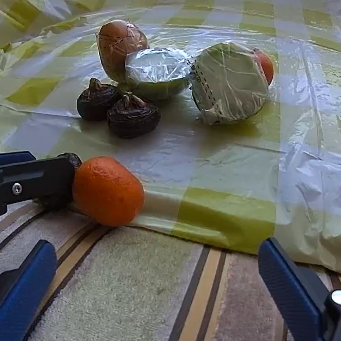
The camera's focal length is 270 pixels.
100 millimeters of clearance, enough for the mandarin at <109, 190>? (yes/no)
Yes

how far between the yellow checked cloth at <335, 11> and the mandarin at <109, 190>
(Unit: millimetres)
Looks like 532 millimeters.

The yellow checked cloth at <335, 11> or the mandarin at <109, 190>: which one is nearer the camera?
The mandarin is in front.

